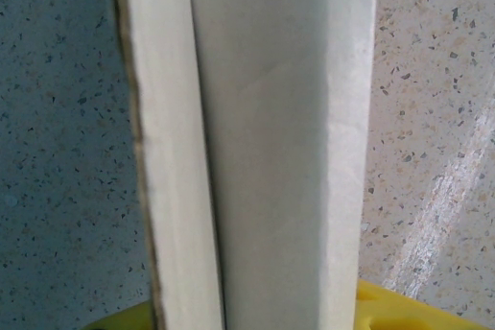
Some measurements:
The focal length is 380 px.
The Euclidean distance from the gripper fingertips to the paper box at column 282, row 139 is 5.8 cm.
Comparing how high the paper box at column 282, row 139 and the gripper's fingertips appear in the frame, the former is higher.
